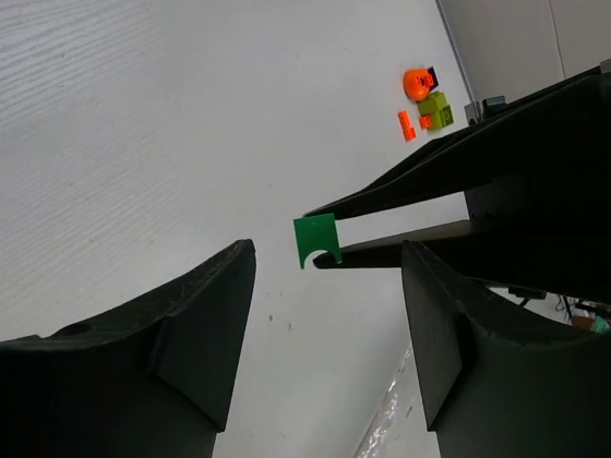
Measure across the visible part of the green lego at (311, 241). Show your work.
Actual size: about 1.6 cm
Endpoints: (296, 244), (337, 238)
Apparent size = sqrt((337 - 296)^2 + (244 - 238)^2) = 41 px
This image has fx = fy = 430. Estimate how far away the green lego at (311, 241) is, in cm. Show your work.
Distance from the camera = focal length * actual size / apparent size = 430 * 1.6 / 41 = 16.8 cm
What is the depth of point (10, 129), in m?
0.26
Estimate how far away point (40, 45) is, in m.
0.28
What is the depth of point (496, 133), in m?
0.13
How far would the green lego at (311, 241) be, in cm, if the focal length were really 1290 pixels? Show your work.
Distance from the camera = focal length * actual size / apparent size = 1290 * 1.6 / 41 = 50.3 cm
